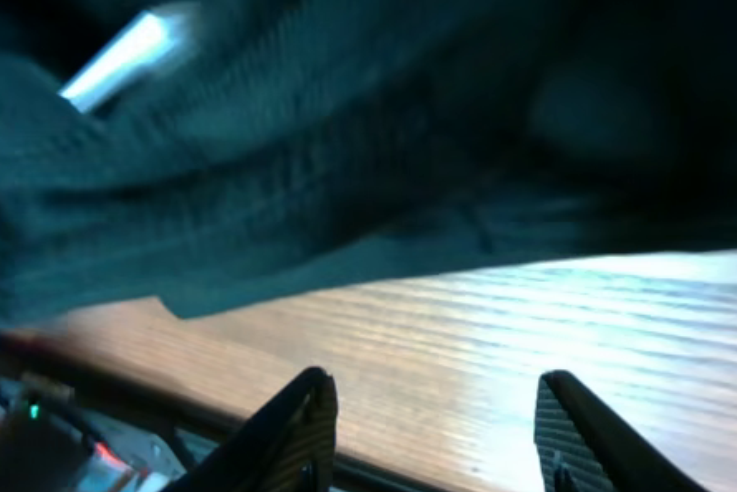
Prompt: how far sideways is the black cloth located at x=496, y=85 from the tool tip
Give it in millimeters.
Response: About 15 millimeters to the right.

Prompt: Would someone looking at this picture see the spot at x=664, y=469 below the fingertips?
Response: Yes.

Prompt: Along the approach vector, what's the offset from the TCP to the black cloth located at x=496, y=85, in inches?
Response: Around 2.6 inches to go.

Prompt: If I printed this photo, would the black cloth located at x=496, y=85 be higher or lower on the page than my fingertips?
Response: The black cloth located at x=496, y=85 is higher in the photo.

